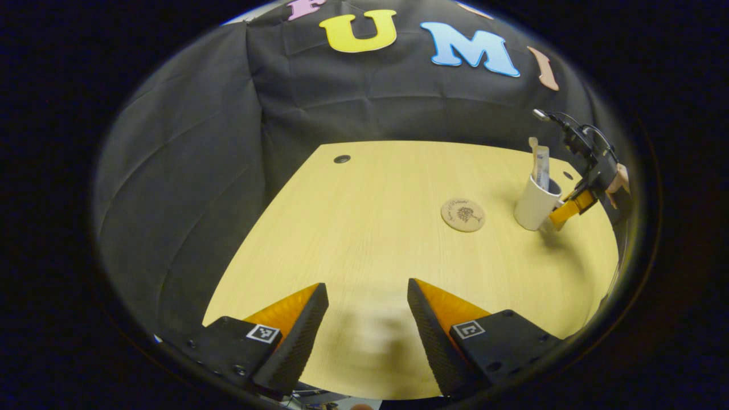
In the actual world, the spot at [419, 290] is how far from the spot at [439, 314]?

0.037 metres

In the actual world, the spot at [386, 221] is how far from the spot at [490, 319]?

0.301 metres

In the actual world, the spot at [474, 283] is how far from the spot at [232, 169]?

0.939 metres

